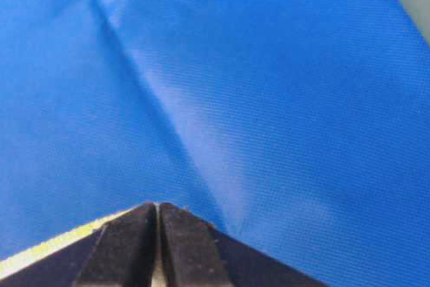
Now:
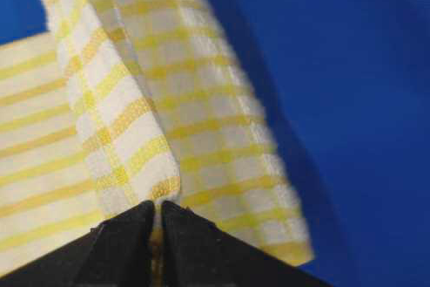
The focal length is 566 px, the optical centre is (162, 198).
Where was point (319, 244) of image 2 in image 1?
out of view
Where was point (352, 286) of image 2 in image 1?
out of view
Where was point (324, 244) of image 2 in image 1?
out of view
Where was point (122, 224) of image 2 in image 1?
on the gripper
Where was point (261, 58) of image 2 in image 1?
hidden
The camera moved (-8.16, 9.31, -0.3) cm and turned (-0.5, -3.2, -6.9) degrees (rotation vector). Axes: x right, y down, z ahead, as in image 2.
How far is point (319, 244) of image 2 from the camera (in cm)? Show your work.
Match in image 1: out of view, so can't triangulate
Depth by eye ≈ 23.4 cm
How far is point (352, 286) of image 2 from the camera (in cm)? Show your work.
Match in image 1: out of view, so can't triangulate
Depth by eye ≈ 22.8 cm
